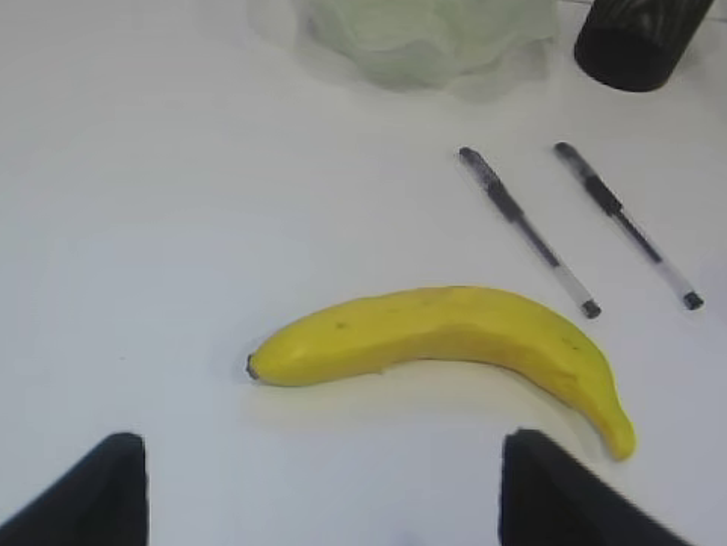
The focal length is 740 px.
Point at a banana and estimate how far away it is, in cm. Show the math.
Position in the image: (446, 324)
Edges: (302, 319), (614, 386)
Size in the image = √((614 - 302)² + (386 - 319)²) = 319 px
Real size ≈ 16.5 cm
Distance from the camera = focal length · real size / size in the image = 740 · 16.5 / 319 = 38.3 cm
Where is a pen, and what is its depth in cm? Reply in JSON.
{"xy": [496, 191], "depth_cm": 49.9}
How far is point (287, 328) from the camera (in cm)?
38.1
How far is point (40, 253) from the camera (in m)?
0.428
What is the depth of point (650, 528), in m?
0.088
